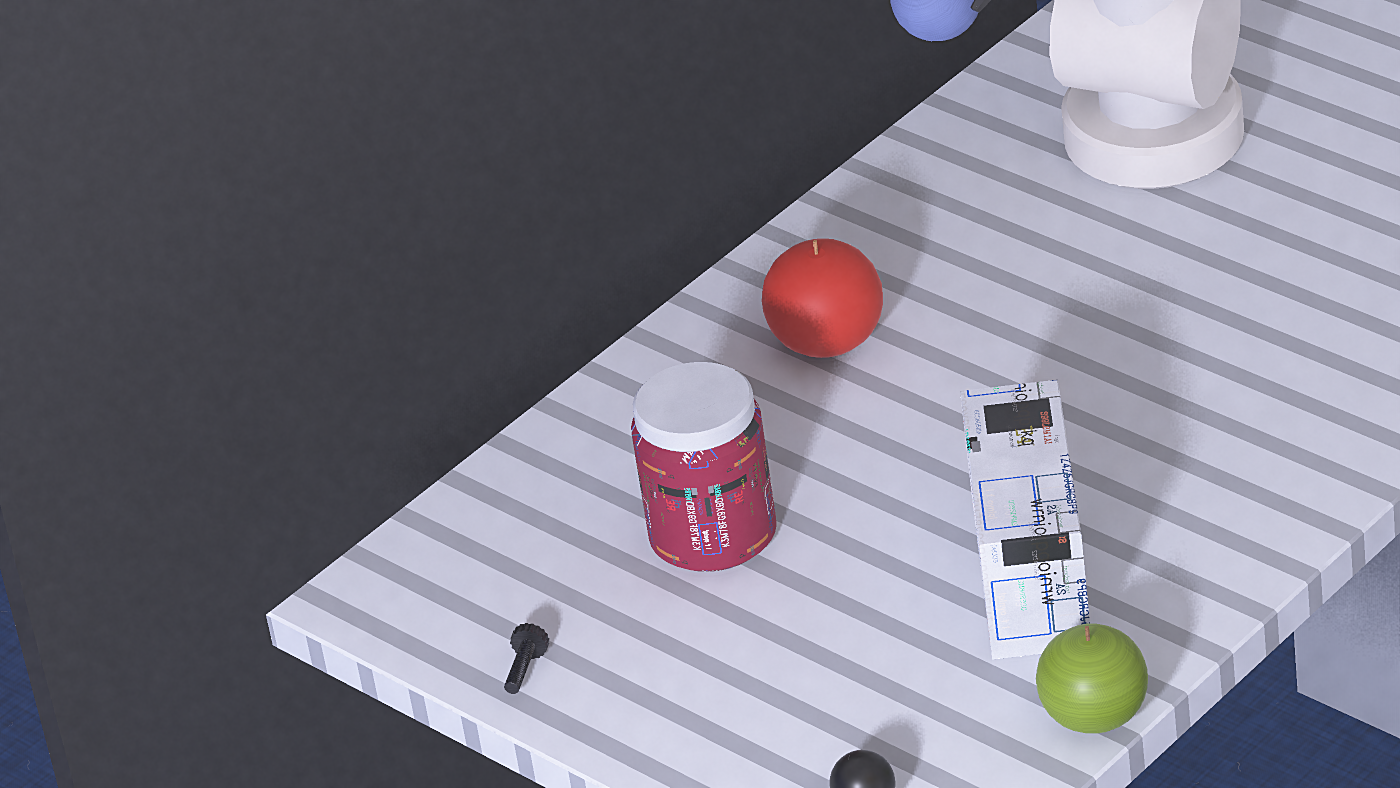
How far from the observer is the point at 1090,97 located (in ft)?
11.831

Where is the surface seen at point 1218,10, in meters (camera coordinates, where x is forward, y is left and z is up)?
(3.533, -0.356, 0.263)

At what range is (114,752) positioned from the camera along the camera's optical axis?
143.79 inches

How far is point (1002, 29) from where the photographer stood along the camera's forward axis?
418.8cm

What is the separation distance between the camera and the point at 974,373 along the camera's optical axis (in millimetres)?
3433

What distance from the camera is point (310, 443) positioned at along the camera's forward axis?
3700mm

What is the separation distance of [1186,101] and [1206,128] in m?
0.036

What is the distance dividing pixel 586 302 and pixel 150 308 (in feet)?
1.541

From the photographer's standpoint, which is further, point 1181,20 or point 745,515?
point 1181,20

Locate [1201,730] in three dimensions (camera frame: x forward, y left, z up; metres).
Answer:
(4.419, -0.430, -0.289)

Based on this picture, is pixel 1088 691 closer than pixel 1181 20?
Yes

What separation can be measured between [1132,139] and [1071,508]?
47.2cm

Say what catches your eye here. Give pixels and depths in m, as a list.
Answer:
- bolt [526, 650]: 3.241 m
- jar [703, 467]: 3.244 m

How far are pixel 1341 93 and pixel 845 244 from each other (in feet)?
1.366

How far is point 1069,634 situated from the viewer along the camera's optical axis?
3.122 m

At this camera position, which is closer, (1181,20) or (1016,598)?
(1016,598)

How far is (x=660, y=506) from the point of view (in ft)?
10.751

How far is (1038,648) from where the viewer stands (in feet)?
10.497
